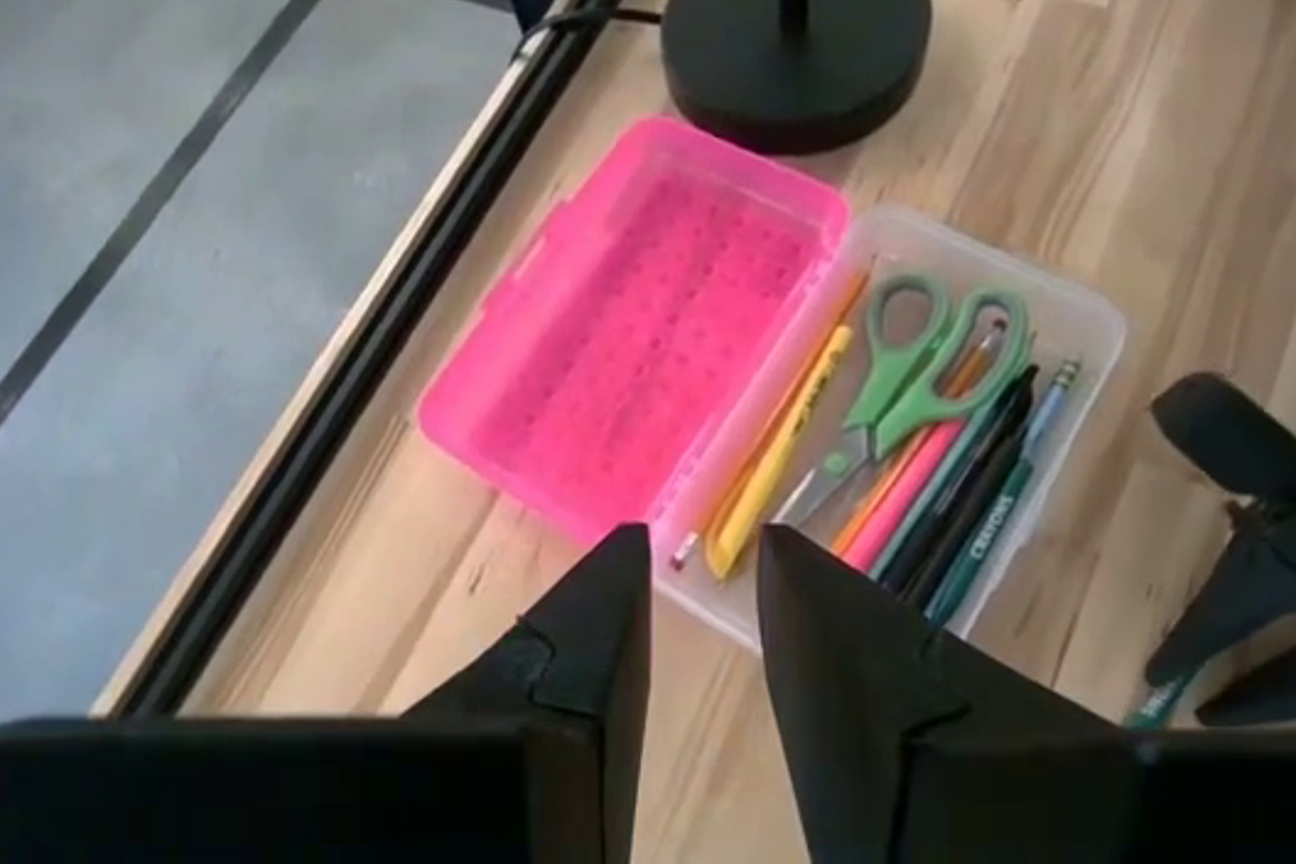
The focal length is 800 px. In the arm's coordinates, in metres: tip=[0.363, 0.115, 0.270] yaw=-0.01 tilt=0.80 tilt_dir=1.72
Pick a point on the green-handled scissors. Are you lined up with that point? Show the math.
Green-handled scissors: at (899, 401)
Where the gripper would land if it went straight down: (770, 728)
Error right in the image ≈ 0.072 m
Error up in the image ≈ 0.142 m
Image right, in the arm's axes = (cos(yaw), sin(yaw)) = (cos(-0.01), sin(-0.01)) = (1.000, -0.010)
Image up, in the arm's axes = (-sin(yaw), cos(yaw)) = (0.010, 1.000)
Move = error right × image right + error up × image up = 0.072 × (1.000, -0.010) + 0.142 × (0.010, 1.000) = (0.073, 0.141) m
Goal = tip + move = (0.363, 0.115) + (0.073, 0.141) = (0.436, 0.256) m
Length of the move = √(0.073² + 0.141²) = 0.159 m
Lined up (within 0.02 m)? 0.159 ≥ 0.02, so no
